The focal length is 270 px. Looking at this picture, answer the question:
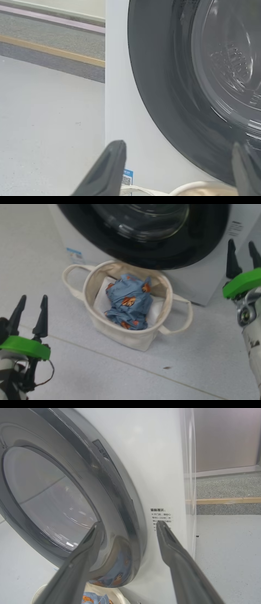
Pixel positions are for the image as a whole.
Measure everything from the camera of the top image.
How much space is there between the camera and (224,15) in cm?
41.1

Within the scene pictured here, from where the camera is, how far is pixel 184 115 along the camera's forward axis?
465 mm

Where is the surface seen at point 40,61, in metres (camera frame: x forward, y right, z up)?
(1.519, -0.444, 0.178)

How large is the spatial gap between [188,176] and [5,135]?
0.692m

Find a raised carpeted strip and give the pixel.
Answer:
(2, 30)

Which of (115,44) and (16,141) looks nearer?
(115,44)

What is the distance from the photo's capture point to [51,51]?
4.677 feet

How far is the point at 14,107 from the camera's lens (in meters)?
1.156

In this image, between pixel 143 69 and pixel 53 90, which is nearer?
pixel 143 69

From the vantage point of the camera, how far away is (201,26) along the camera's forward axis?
43.2 cm

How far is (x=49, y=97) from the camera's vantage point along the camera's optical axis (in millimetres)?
1235

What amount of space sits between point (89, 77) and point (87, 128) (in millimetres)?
425

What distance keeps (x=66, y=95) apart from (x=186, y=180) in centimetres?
82.2

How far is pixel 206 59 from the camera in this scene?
45.3 centimetres

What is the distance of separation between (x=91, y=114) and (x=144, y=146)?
57.9 centimetres

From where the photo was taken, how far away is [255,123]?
445 mm

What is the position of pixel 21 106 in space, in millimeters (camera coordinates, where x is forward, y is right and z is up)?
(1165, -414, -38)

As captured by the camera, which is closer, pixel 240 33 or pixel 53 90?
pixel 240 33
